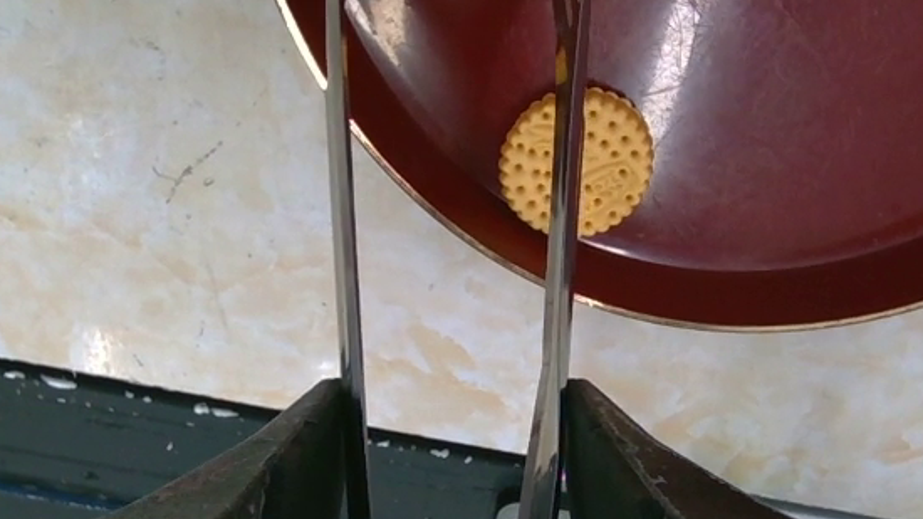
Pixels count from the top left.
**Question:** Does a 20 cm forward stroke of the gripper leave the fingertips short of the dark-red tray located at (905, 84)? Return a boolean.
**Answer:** False

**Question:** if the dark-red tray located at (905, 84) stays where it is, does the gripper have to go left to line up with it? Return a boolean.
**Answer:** False

